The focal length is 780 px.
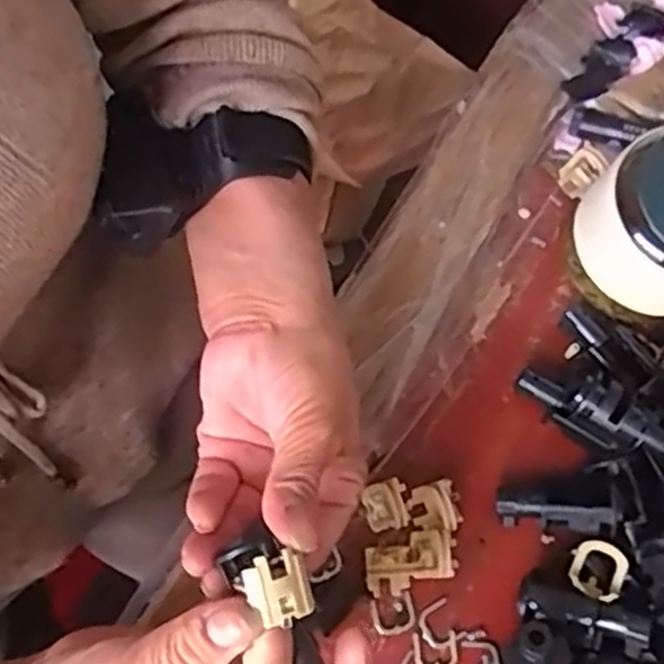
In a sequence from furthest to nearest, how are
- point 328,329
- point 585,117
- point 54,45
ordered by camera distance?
point 585,117 → point 328,329 → point 54,45

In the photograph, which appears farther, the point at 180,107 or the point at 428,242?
the point at 428,242

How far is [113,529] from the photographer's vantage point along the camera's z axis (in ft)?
1.52

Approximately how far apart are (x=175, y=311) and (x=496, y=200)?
7.04 inches

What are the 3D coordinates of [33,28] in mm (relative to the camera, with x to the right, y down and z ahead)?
(-97, -98, 252)

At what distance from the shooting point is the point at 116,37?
340 millimetres

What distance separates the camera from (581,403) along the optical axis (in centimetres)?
35.6

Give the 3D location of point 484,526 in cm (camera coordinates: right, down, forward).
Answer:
(7.2, 9.2, 36.8)

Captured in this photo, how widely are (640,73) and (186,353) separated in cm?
28.5

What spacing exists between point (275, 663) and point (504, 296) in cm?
22.6

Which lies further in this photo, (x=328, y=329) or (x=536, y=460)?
(x=536, y=460)

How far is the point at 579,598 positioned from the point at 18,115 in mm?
285

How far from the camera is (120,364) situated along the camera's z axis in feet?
1.26

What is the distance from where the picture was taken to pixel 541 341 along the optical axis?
15.52 inches

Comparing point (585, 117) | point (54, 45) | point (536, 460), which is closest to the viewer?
point (54, 45)

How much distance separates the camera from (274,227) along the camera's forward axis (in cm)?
31.8

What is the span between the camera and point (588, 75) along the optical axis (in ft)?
1.38

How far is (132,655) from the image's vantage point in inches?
9.63

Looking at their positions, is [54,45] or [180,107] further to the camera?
[180,107]

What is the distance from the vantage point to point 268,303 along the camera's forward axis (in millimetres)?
306

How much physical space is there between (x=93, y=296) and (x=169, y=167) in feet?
0.31

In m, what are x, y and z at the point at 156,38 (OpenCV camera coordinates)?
(-0.075, -0.125, 0.335)

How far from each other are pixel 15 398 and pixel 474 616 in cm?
22.3
